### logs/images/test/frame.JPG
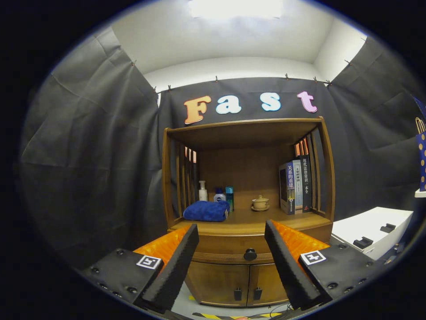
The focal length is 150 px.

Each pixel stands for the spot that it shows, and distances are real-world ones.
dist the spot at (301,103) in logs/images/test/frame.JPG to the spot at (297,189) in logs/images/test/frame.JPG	131 cm.
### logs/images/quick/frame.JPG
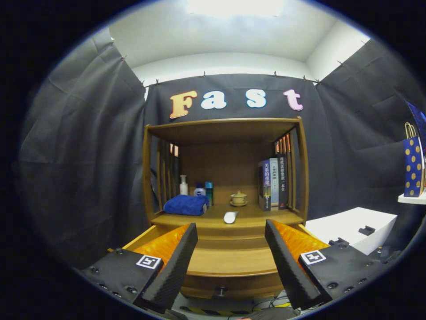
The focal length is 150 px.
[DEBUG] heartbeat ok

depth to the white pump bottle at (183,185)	76 cm.
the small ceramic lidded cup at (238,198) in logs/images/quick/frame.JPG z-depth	67 cm.
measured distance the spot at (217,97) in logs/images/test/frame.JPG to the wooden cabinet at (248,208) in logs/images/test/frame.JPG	142 cm.
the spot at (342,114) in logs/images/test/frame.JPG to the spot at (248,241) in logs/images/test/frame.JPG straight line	177 cm.
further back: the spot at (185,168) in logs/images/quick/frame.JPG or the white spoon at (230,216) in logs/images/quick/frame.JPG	The spot at (185,168) in logs/images/quick/frame.JPG.
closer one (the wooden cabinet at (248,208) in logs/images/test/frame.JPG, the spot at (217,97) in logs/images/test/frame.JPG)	The wooden cabinet at (248,208) in logs/images/test/frame.JPG.
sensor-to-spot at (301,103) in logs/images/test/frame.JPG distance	128 cm.
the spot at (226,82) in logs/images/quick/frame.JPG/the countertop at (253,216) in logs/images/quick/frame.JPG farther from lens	The spot at (226,82) in logs/images/quick/frame.JPG.
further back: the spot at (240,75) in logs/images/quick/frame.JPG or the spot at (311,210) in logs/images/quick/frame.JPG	The spot at (240,75) in logs/images/quick/frame.JPG.
